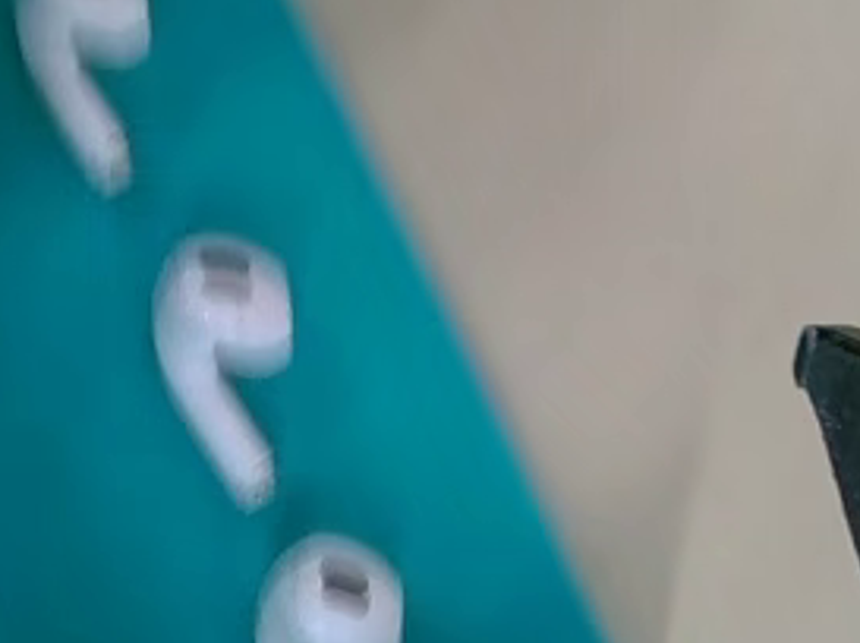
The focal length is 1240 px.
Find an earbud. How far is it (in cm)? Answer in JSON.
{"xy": [80, 1], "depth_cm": 19.2}
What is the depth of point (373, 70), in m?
0.212
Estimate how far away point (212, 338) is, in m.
0.186
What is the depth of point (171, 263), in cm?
19.5
